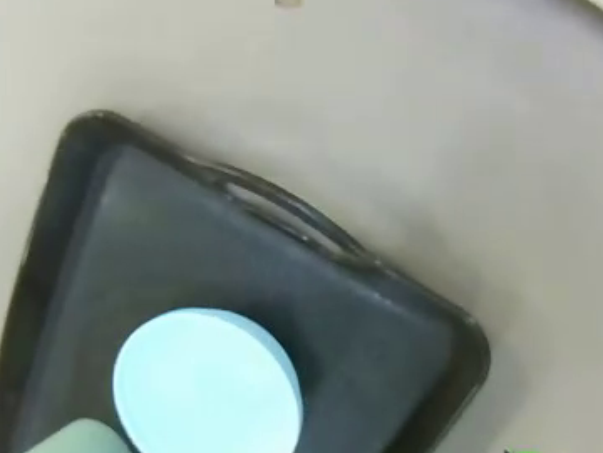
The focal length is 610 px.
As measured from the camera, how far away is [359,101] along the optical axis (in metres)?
0.33

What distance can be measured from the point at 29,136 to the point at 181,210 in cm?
12.8

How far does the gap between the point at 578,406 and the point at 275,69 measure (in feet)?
0.88

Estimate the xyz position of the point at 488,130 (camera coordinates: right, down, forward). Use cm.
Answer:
(10.0, -5.2, 31.4)

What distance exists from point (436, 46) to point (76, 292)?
28.1cm

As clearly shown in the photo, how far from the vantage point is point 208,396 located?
1.075ft

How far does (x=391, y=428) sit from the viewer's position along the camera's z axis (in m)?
0.36

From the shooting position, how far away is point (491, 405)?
0.34m

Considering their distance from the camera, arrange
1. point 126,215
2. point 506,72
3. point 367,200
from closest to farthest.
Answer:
point 506,72 < point 367,200 < point 126,215

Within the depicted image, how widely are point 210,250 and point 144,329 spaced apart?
6.6 centimetres

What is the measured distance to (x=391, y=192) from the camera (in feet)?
1.10

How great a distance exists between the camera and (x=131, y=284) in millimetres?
385

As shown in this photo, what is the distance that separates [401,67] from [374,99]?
23 mm

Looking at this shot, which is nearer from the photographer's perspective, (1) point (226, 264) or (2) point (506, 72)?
(2) point (506, 72)

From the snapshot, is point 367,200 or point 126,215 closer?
point 367,200

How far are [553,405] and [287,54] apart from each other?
0.26m

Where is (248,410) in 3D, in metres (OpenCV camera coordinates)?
(-0.029, 0.100, 0.322)

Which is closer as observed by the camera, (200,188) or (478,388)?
(478,388)

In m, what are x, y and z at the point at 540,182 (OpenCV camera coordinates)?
(0.129, -0.025, 0.312)

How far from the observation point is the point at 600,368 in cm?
32.3

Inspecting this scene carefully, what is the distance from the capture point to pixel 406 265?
0.34 metres

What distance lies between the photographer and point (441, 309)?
0.33m

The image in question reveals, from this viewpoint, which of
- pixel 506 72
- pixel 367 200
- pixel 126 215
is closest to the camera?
pixel 506 72
